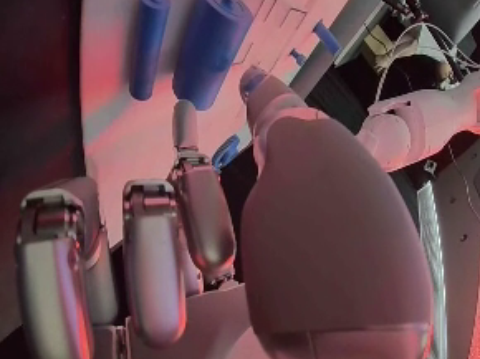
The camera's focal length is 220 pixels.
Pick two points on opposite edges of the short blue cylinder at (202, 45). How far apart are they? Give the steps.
Actual size ≈ 3.0 cm
Edge pixels: (185, 39), (234, 58)
Apparent size = √((234 − 185)² + (58 − 39)²) = 53 px
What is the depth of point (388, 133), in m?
0.333
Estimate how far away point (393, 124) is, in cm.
33.5
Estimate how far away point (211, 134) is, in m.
0.296
